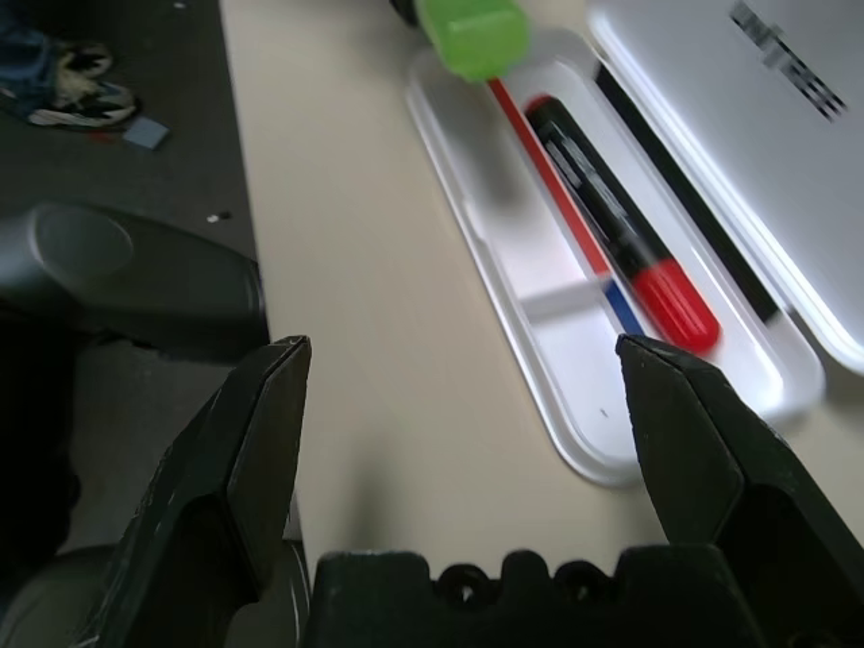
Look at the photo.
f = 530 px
### If this image were split down the middle into two tiles, which tile would lack the case lid, left or right?
A: left
B: right
A

### Should a centred tool travel away from or towards the right side of the frame to grab the case lid?
A: away from
B: towards
B

